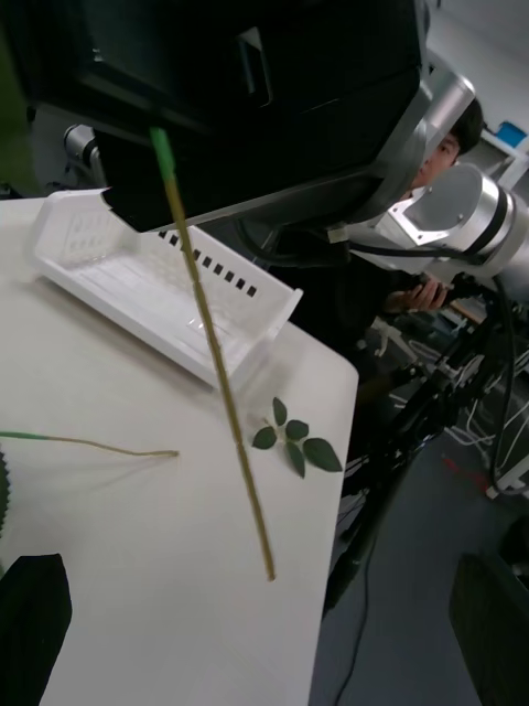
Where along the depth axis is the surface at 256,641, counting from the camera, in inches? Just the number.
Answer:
14.6
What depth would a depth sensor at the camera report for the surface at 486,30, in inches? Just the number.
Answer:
169.6
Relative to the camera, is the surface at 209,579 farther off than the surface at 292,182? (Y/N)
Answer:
Y
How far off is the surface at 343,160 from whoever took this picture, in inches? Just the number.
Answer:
4.7
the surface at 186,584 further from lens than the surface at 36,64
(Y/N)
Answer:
Y
